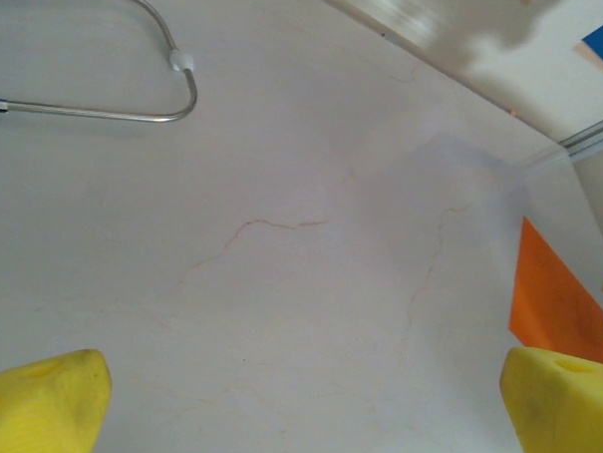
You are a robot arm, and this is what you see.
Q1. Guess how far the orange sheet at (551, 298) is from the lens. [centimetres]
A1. 48 centimetres

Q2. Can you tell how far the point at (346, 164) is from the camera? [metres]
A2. 0.35 metres

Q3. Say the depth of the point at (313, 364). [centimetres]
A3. 25 centimetres

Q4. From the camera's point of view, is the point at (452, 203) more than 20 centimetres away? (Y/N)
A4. Y

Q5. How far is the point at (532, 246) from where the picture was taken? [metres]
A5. 0.51 metres

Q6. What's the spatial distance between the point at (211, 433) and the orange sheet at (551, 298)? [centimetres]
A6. 45 centimetres

